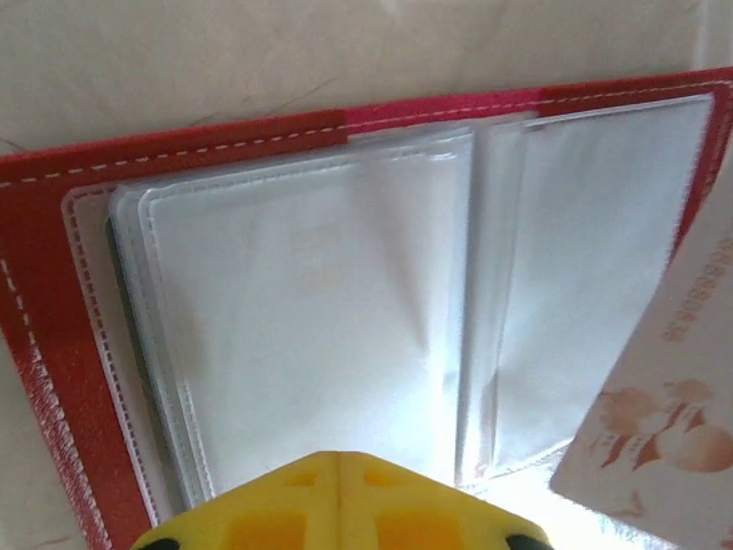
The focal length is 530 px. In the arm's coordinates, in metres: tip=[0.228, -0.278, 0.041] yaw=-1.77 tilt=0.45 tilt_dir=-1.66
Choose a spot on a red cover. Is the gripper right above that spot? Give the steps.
Red cover: pixel (6, 199)
Where the gripper would land: (303, 425)
Offset right in the picture ≈ -0.042 m
Offset up in the picture ≈ 0.051 m
Picture right, in the arm's axes = (cos(yaw), sin(yaw)) = (cos(-1.77), sin(-1.77)) = (-0.198, -0.980)
Picture up, in the arm's axes = (-sin(yaw), cos(yaw)) = (0.980, -0.198)
Move = offset right * picture right + offset up * picture up = -0.042 * (-0.198, -0.980) + 0.051 * (0.980, -0.198) = (0.058, 0.031) m
Target = tip + move = (0.228, -0.278) + (0.058, 0.031) = (0.286, -0.247) m
Distance to move = sqrt(0.058^2 + 0.031^2) = 0.066 m
Lined up (within 0.02 m)? 0.066 >= 0.02, so no
